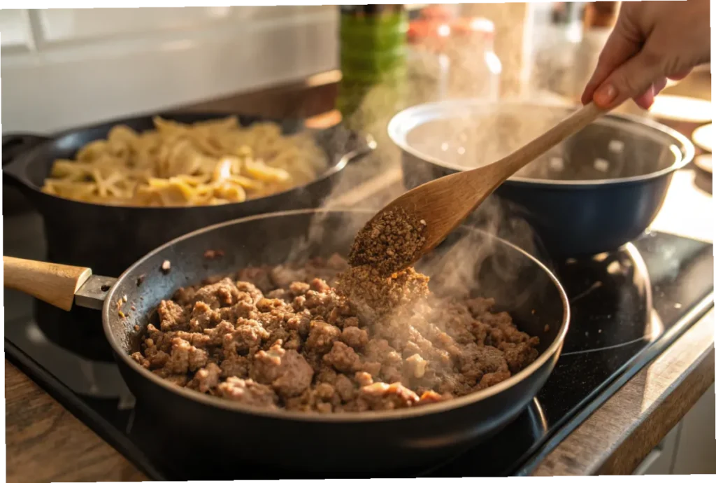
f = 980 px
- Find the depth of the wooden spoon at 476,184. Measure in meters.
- 0.609 m, roughly.
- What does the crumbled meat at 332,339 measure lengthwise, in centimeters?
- I make the crumbled meat at 332,339 about 23.4 cm.
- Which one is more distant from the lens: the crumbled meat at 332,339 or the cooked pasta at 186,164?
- It would be the cooked pasta.
